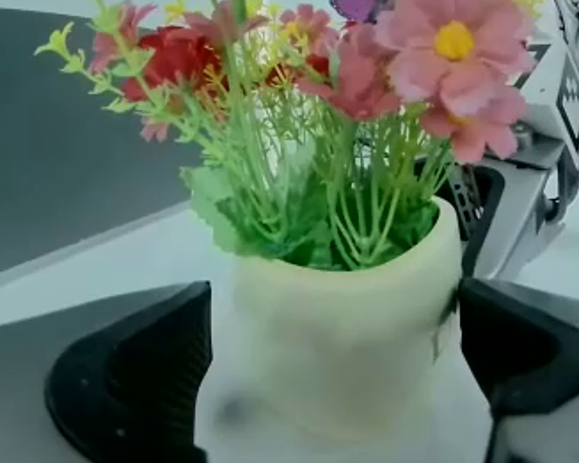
<question>Depth estimate for point (519, 256), please. Give it in meters.</question>
<answer>roughly 0.106 metres</answer>
<question>At which pixel can you see the pale cream pot, and how far away, in meters?</question>
<answer>(336, 318), 0.093 metres</answer>
<question>Estimate how far from the lens point (187, 355) is. Give it in meters.</question>
<answer>roughly 0.101 metres</answer>
